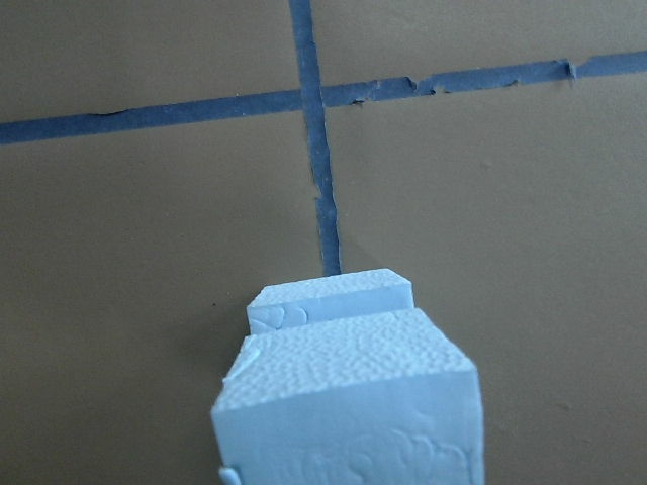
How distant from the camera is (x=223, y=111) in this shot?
22.3cm

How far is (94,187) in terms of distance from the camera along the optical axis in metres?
0.222

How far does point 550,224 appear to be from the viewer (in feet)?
0.756

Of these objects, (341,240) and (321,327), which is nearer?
(321,327)

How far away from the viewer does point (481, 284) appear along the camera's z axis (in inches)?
9.05

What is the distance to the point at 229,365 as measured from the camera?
0.744 feet

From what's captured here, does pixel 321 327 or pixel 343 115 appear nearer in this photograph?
pixel 321 327

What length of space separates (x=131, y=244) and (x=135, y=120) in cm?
5.8

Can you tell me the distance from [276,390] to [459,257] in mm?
146

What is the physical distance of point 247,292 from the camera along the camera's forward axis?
0.741ft

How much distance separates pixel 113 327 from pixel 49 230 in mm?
55

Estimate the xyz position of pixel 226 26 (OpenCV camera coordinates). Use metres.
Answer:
(-0.046, -0.103, 0.222)

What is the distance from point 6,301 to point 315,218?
0.152m

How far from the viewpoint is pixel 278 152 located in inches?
8.84

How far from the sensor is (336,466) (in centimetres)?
10.8

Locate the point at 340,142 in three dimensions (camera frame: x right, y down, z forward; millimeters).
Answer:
(8, -49, 225)

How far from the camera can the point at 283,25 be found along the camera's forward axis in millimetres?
223

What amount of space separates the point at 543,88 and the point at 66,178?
0.763 feet

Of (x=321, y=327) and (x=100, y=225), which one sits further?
(x=100, y=225)

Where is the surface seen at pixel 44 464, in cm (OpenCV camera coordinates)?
(-13.4, 10.5, 22.5)

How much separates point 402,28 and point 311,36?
4.4cm
